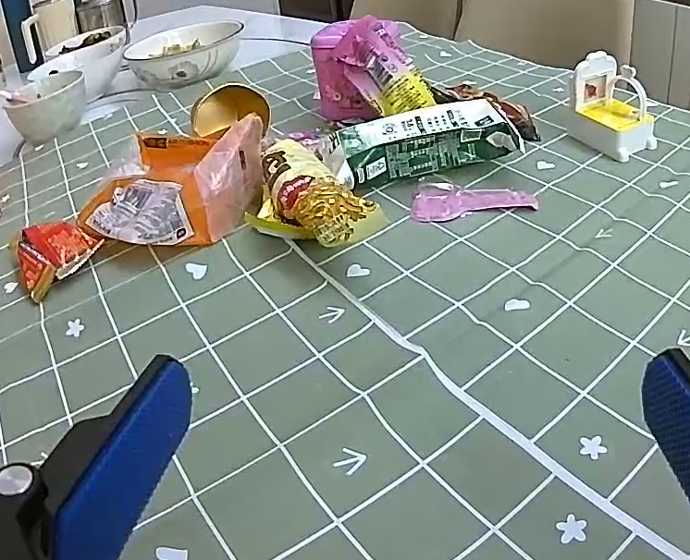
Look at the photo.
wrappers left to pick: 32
Question: What depth would a depth sensor at the camera report for the spot at pixel (437, 549) (metres)?
Answer: 0.23

Question: I want to know how far the wrappers at (272, 181) is from the spot at pixel (272, 359). In metres, please.
Answer: 0.14

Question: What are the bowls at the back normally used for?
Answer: They're used for holding and serving food.

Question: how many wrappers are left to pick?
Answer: 32 wrappers

Question: So how far away from us is the spot at pixel (250, 379) in this picture (metres)?
Answer: 0.32

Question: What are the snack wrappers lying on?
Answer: They're on a green tablecloth with a white grid pattern.

Question: Estimate the camera's range to the wrappers at (272, 181). In metres, please.
Answer: 0.41

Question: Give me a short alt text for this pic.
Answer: Empty snack packaging on a green checked tablecloth

